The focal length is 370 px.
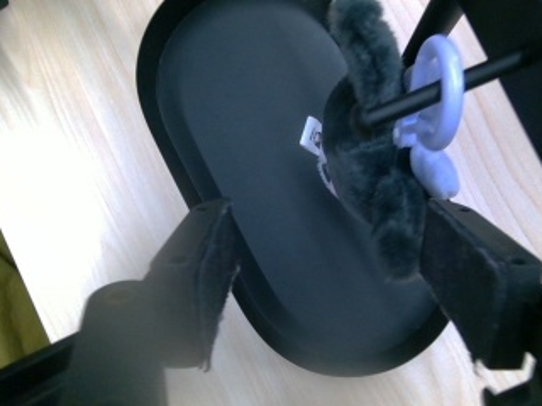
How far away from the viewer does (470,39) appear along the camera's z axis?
0.849ft

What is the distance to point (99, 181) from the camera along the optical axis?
292 millimetres

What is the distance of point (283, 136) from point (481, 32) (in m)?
0.186

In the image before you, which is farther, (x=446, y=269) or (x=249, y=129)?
(x=249, y=129)

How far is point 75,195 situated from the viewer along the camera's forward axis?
0.294 metres

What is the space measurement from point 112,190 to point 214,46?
13.4cm

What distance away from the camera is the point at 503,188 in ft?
0.822

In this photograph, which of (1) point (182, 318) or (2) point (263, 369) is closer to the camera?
(1) point (182, 318)

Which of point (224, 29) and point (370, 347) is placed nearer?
point (370, 347)

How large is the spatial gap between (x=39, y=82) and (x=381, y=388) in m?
0.351

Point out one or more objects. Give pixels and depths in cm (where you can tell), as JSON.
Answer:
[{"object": "lilac clip", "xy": [451, 98], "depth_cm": 8.7}, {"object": "thin black peg", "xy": [480, 71], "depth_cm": 8.3}, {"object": "toy", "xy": [378, 170]}]

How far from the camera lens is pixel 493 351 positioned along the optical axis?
6.8 cm

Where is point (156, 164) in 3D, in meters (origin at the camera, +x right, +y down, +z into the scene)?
(-0.086, -0.029, 0.286)

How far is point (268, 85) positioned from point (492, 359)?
9.50 inches

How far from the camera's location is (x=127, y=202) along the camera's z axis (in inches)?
11.35

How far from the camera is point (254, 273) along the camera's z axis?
27.3 cm

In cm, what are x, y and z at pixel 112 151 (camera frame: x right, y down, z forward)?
(-12.1, -4.0, 29.1)

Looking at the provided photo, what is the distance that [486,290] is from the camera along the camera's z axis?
69 mm
